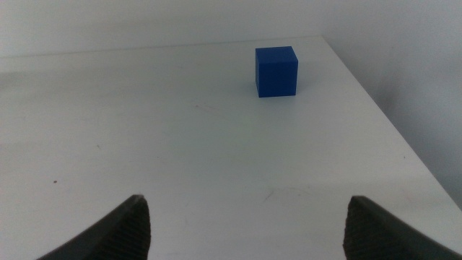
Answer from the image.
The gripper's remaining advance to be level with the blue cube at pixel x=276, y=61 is 32.7 centimetres.
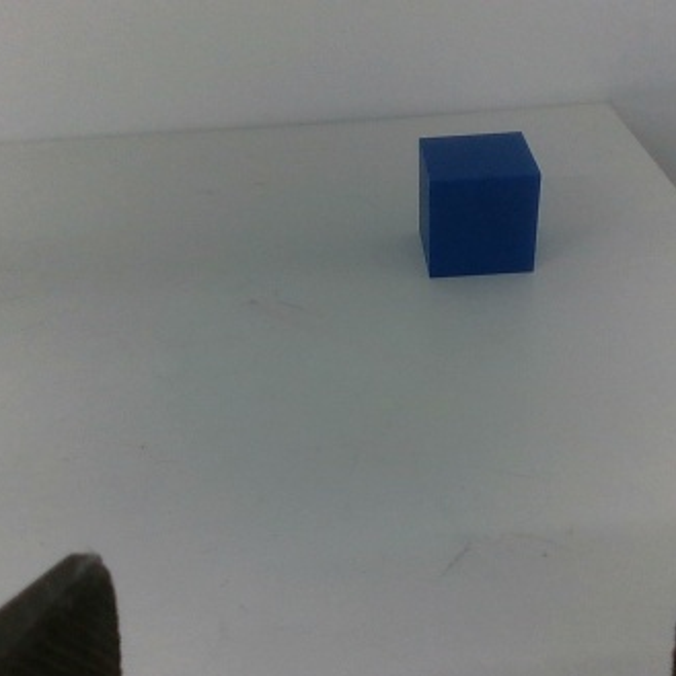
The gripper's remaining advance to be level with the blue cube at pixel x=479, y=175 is 32.7 centimetres.
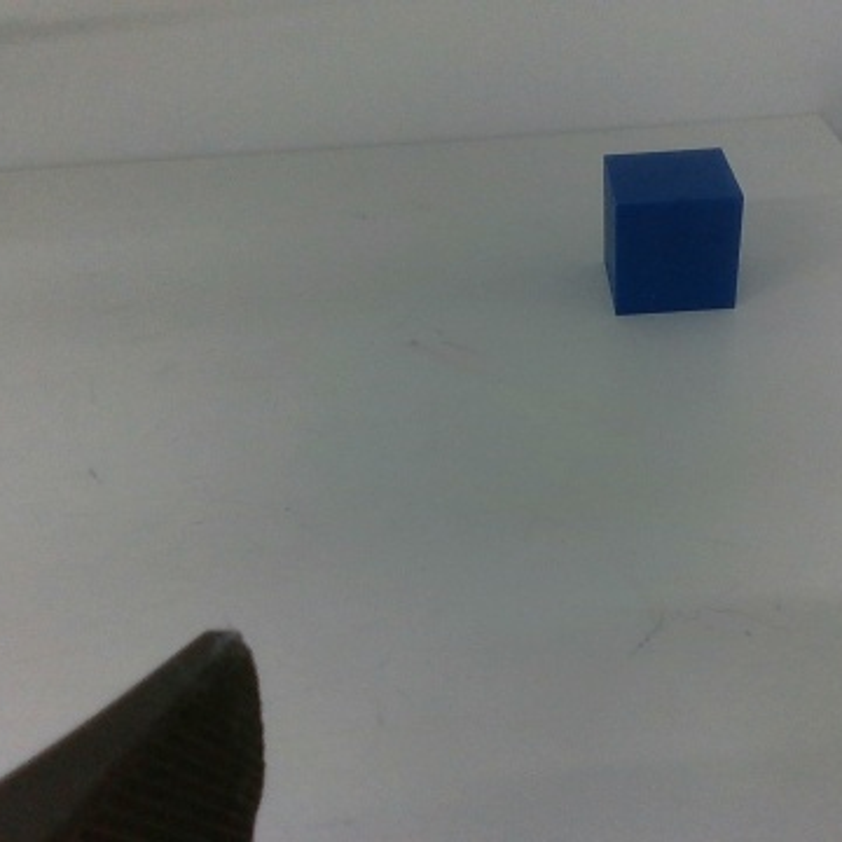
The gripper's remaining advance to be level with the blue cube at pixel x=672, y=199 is 32.6 centimetres.
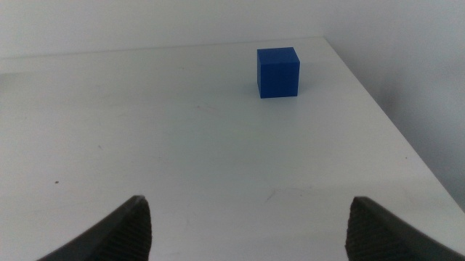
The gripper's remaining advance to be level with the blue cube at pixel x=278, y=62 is 32.6 centimetres.
